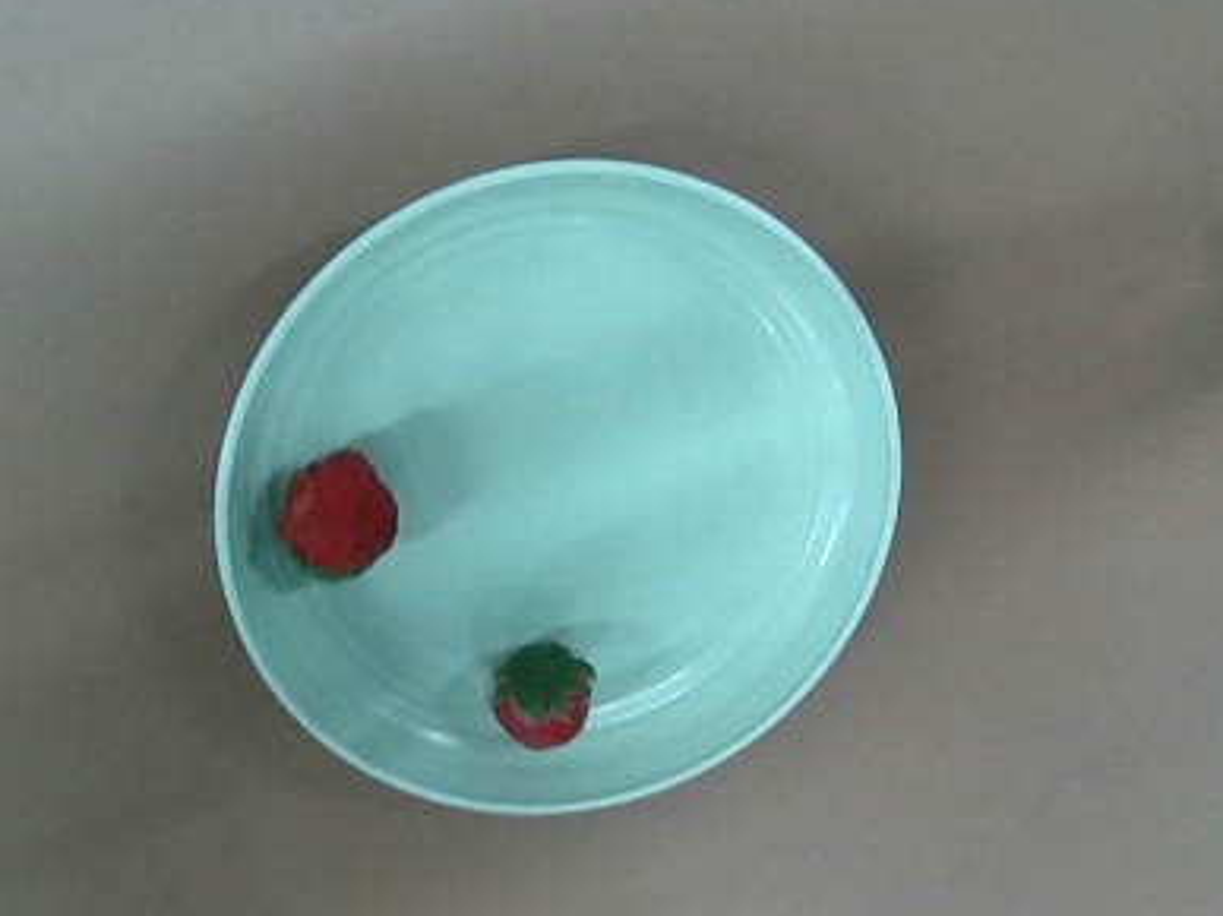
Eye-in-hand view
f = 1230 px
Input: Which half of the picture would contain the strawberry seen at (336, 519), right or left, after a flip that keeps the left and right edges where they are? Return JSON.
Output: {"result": "left"}
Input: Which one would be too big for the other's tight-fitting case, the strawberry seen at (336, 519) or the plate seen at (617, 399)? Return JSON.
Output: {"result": "the plate"}
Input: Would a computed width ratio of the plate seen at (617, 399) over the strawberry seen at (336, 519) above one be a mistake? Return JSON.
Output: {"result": "no"}
